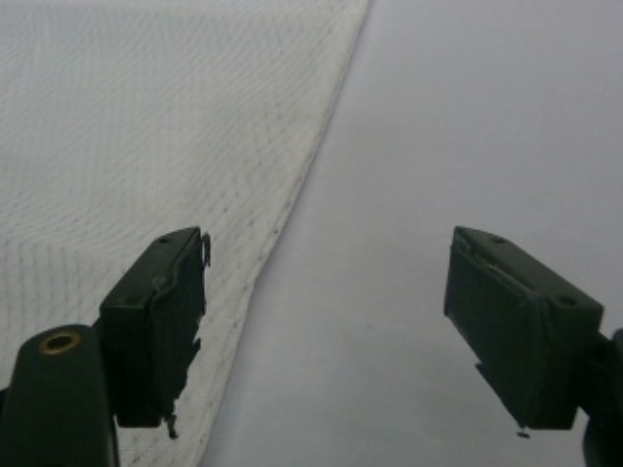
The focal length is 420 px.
The spot at pixel (131, 446) is at a depth of 0.14 m.
The distance of the spot at pixel (380, 394) from the spot at pixel (187, 345) is about 0.08 m.
From the viewpoint of this photo, the spot at pixel (168, 76) is 0.23 m away.
The range from the camera to the spot at pixel (166, 201) is 0.19 m.
Comparing the spot at pixel (187, 345) with the spot at pixel (380, 394), the nearer to the camera is the spot at pixel (187, 345).
Measured point to point, the spot at pixel (166, 201) and the spot at pixel (168, 76) are 0.08 m apart.
The actual distance between the spot at pixel (341, 34) and the spot at pixel (8, 45) is close to 0.21 m.
